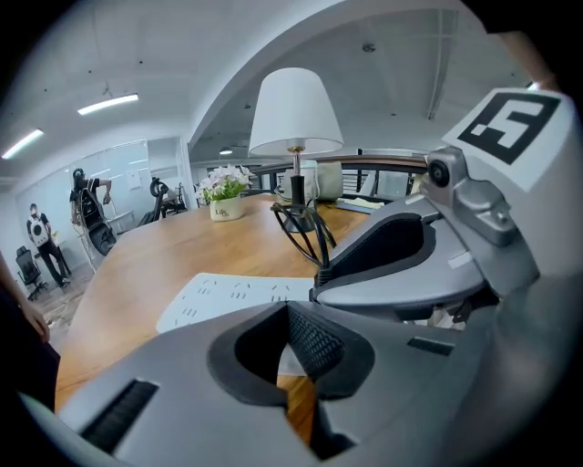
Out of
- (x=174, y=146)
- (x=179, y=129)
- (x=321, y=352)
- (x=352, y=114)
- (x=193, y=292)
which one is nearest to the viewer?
(x=321, y=352)

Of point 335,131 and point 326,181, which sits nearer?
point 335,131

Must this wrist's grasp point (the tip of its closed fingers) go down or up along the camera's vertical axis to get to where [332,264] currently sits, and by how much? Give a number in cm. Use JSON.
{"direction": "up", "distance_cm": 2.9}

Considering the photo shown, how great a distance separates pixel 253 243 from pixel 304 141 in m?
0.256

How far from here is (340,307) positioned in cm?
7.7

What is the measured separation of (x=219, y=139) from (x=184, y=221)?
560.0 cm

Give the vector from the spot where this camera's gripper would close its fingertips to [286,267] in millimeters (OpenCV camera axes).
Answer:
(-12, 1, 104)

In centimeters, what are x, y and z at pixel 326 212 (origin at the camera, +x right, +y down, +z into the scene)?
(14.0, -8.0, 50.2)

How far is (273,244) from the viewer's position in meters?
0.286

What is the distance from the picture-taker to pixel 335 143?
26.6 centimetres

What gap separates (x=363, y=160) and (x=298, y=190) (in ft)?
1.733

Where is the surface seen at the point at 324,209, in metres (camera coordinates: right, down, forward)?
(0.143, -0.097, 0.540)

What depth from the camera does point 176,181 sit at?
3.334 meters

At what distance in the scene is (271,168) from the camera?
1085 millimetres

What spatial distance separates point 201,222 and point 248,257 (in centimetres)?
36.8

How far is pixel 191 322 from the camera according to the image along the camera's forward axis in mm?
108

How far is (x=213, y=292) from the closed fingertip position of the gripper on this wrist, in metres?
0.097

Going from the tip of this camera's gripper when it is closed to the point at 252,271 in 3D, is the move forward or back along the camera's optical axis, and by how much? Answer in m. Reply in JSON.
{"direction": "forward", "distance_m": 0.099}

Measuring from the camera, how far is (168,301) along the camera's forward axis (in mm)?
144

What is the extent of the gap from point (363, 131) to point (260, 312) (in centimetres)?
577.4

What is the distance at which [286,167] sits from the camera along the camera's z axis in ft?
3.125

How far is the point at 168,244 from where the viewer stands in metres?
0.313

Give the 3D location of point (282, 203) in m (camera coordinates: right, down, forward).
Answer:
(-0.032, -0.146, 0.671)

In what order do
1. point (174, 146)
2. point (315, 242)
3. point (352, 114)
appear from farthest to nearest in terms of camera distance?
point (352, 114), point (174, 146), point (315, 242)

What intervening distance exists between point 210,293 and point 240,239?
7.73 inches

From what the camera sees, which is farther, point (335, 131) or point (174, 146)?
point (174, 146)

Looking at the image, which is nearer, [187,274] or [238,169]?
[187,274]
